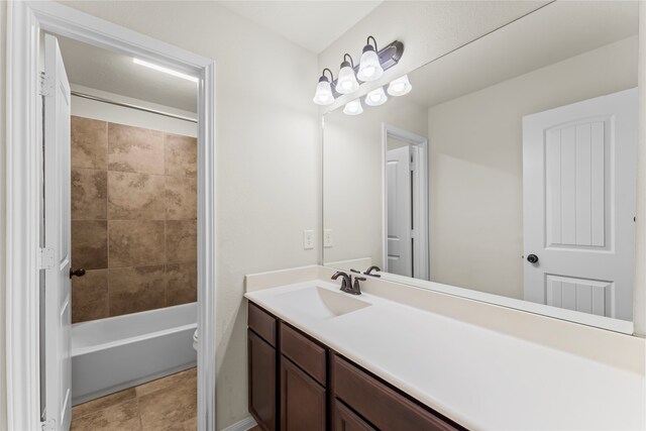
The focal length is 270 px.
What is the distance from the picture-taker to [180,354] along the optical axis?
222 centimetres

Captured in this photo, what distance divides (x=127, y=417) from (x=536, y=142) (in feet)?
8.81

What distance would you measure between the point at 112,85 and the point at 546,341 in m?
3.38

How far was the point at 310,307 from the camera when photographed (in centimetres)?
158

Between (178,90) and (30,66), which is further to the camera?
(178,90)

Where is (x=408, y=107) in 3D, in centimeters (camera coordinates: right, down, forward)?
(45, -57, 140)

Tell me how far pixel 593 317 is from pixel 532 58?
0.93m

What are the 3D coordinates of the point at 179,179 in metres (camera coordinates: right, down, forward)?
(-1.58, -0.40, 2.93)

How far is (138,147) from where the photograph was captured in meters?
2.66

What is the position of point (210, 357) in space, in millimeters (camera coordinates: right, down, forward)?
(-625, 791, 1480)

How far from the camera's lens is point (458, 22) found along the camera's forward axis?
1.19m

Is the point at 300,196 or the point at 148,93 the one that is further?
the point at 148,93

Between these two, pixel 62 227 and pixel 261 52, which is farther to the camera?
pixel 261 52

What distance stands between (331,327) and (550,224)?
89 centimetres

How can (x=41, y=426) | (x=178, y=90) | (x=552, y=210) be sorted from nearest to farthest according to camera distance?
(x=552, y=210) < (x=41, y=426) < (x=178, y=90)

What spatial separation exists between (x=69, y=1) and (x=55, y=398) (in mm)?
1752

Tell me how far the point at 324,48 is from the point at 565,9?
135 cm

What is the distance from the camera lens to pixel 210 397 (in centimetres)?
147

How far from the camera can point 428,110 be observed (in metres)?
1.30

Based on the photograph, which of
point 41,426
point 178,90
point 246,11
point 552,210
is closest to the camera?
point 552,210

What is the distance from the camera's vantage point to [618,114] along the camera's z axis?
82 cm

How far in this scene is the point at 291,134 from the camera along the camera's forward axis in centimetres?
181

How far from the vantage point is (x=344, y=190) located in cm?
181
